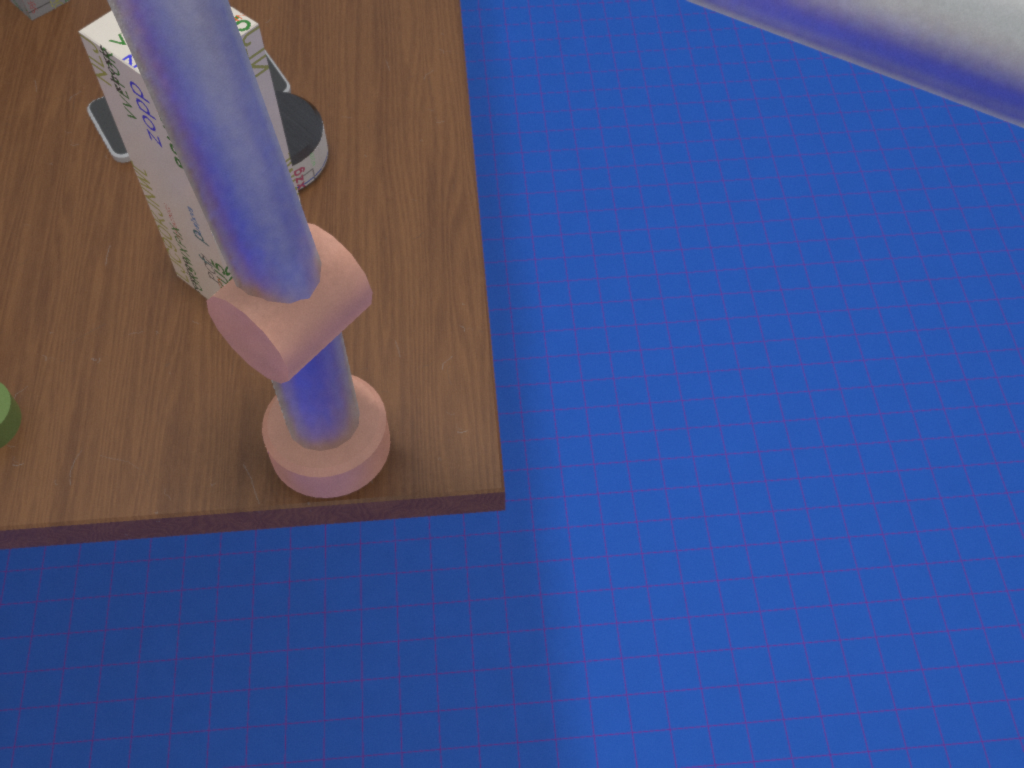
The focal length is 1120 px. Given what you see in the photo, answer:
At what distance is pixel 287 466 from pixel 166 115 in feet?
0.86

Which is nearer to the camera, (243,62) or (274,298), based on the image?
(243,62)

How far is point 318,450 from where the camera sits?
0.68 meters

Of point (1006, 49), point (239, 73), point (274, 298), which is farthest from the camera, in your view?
point (274, 298)

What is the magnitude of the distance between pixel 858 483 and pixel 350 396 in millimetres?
968

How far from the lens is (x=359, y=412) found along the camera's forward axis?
0.69 metres

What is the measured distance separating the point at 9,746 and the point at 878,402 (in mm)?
1162

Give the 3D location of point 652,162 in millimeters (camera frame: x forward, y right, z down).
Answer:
(1760, 221, -349)

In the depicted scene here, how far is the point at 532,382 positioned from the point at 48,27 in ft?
2.57

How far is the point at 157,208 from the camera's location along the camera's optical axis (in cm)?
72.7

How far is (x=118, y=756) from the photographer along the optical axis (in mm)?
1262

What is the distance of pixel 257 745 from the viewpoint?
126.8 centimetres

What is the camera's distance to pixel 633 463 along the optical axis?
146.5 centimetres

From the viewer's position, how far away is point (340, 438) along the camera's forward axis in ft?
2.21

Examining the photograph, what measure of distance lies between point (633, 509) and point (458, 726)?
0.35m

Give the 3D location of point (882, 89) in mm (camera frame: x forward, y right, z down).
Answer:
(1848, 613, -487)

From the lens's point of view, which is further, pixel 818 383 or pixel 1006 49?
pixel 818 383

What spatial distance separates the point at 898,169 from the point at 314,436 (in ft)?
4.45

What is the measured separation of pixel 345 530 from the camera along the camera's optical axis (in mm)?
1414

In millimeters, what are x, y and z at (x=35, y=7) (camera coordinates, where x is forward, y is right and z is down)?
(942, -401, -317)

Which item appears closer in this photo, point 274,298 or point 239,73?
point 239,73

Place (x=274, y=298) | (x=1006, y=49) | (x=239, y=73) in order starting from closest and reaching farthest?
(x=1006, y=49), (x=239, y=73), (x=274, y=298)

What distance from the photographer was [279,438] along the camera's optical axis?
26.90 inches
